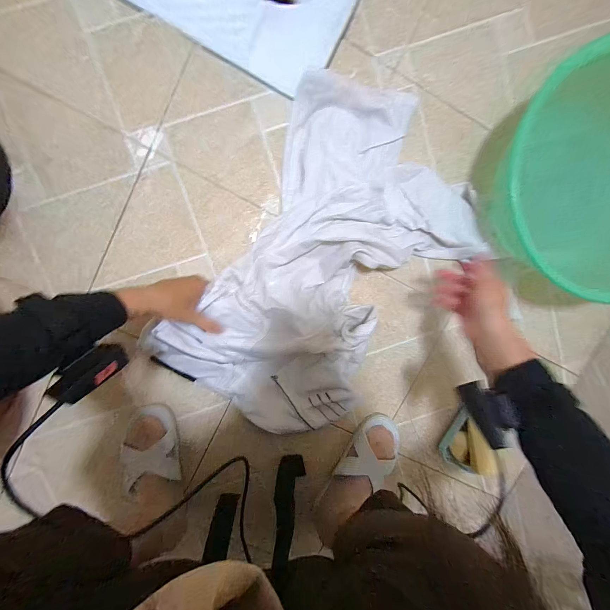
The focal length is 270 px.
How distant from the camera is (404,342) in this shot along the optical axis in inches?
19.79

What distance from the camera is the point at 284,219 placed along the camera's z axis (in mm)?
427

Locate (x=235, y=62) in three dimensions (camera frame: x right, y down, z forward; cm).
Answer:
(-11.0, -38.2, 42.1)

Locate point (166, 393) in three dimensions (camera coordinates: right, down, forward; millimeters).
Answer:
(-252, 161, 486)

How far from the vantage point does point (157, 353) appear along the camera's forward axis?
0.416 m

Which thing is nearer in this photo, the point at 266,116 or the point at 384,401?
the point at 266,116

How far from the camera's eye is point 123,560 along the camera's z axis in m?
0.318

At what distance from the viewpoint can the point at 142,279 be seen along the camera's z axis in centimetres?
45.0

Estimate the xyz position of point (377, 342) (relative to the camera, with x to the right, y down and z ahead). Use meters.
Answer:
(0.134, 0.071, 0.497)

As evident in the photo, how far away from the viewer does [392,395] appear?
0.515 meters

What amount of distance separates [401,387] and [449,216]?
320 millimetres

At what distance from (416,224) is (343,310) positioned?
19.1 cm

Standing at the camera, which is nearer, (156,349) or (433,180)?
(156,349)

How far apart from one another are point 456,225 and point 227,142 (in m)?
0.407

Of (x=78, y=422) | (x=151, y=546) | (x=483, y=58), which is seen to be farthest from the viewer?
(x=78, y=422)

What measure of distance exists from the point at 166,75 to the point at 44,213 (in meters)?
0.295

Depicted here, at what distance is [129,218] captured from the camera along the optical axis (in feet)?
1.461

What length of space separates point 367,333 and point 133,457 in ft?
1.493

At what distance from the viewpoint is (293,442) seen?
1.779 ft

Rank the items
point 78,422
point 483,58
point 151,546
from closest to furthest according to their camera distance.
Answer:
point 151,546, point 483,58, point 78,422

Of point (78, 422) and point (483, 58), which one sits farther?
point (78, 422)

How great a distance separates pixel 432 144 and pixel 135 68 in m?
0.491

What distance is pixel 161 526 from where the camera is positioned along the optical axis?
411mm
